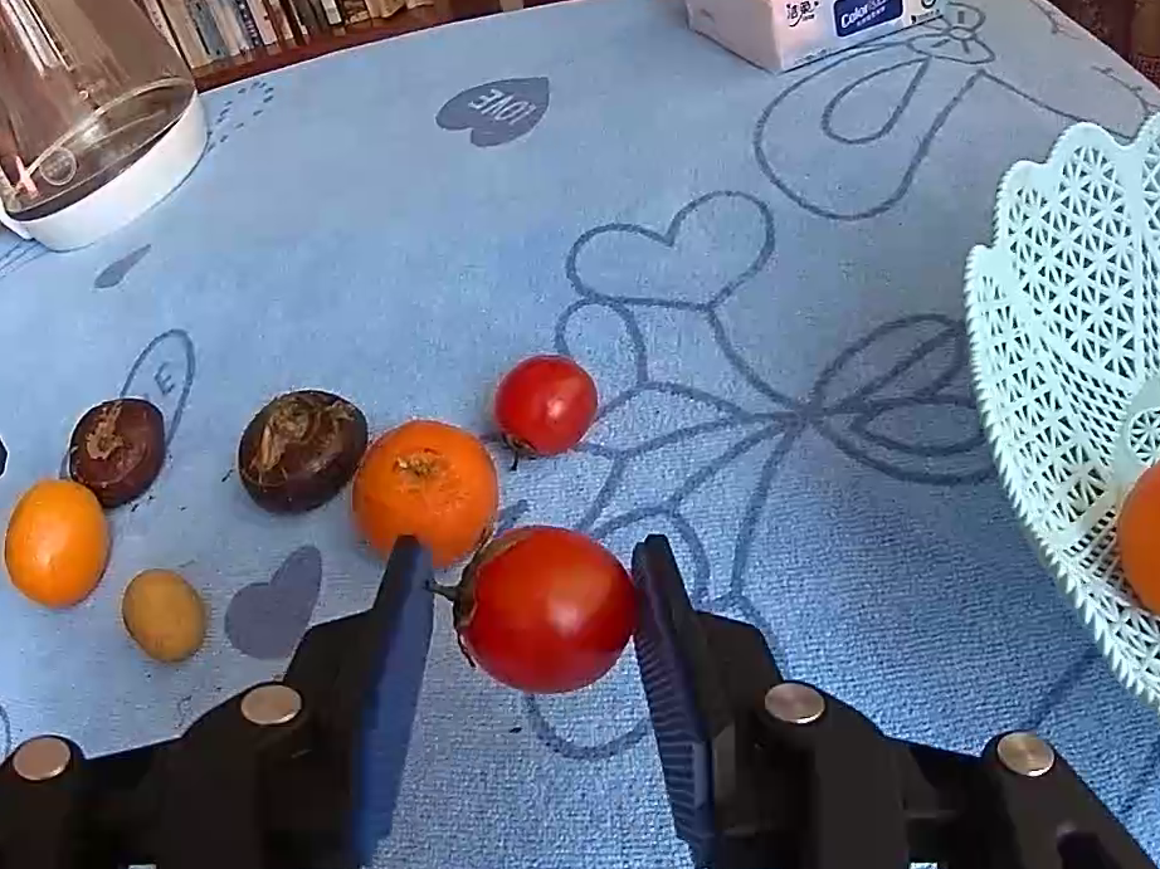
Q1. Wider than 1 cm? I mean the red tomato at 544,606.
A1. Yep

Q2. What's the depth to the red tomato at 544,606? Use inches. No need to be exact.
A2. 4

